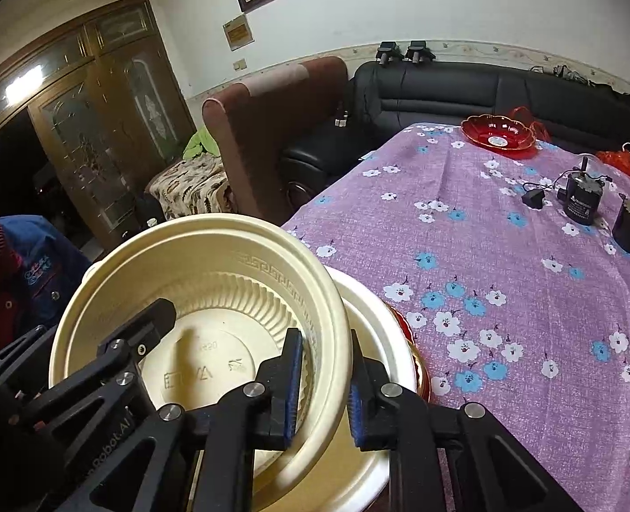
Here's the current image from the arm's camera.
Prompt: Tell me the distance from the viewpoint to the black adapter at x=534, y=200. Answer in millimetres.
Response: 280 mm

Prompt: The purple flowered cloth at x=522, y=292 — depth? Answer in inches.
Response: 8 in

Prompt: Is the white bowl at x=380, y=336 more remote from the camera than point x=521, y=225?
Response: no

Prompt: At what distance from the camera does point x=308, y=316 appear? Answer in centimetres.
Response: 12 cm

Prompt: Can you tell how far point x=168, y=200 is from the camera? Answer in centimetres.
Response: 194 cm

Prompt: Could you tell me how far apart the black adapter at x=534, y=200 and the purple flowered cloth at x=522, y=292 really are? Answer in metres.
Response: 0.17 m

